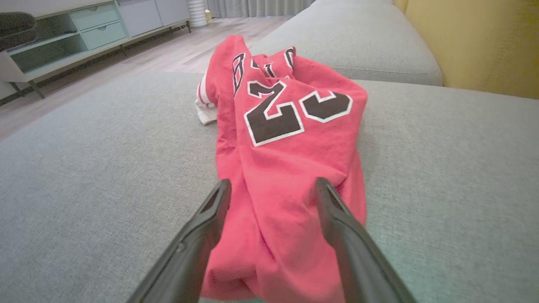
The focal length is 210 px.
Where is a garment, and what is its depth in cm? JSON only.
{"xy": [286, 139], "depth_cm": 16.5}
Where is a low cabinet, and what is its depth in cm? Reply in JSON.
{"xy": [68, 38], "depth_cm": 164.4}
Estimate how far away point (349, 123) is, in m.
0.166
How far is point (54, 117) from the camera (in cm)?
35.8
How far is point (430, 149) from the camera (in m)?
0.196
